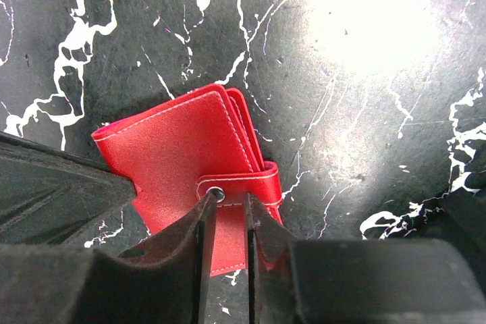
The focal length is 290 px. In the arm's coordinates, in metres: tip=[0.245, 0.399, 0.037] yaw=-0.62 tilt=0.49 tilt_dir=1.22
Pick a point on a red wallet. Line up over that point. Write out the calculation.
Red wallet: at (182, 148)
Spot straight below the gripper: (228, 198)
Offset right in the picture ≈ -0.021 m
Offset up in the picture ≈ 0.027 m
Picture right, in the arm's axes = (cos(yaw), sin(yaw)) = (cos(-0.62), sin(-0.62)) = (0.814, -0.581)
Picture up, in the arm's axes = (-sin(yaw), cos(yaw)) = (0.581, 0.814)
Move = offset right × picture right + offset up × picture up = -0.021 × (0.814, -0.581) + 0.027 × (0.581, 0.814) = (-0.001, 0.034) m
Target = tip + move = (0.245, 0.399) + (-0.001, 0.034) = (0.244, 0.433) m
Length of the move = √((-0.001)² + 0.034²) = 0.034 m
Lined up before the move (within 0.02 m)? 0.034 ≥ 0.02, so no
